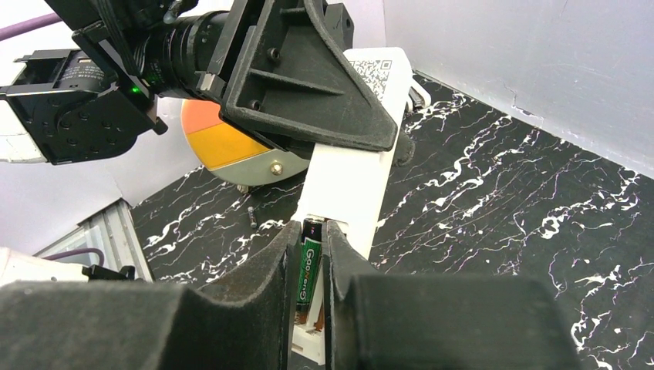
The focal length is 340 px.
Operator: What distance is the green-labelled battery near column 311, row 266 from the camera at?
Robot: It's 5.9 inches away.
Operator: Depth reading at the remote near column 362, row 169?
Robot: 6.0 inches.
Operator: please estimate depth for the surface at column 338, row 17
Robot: Somewhere near 8.3 inches.
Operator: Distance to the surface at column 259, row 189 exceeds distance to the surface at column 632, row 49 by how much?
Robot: The surface at column 259, row 189 is 7.3 inches farther back.
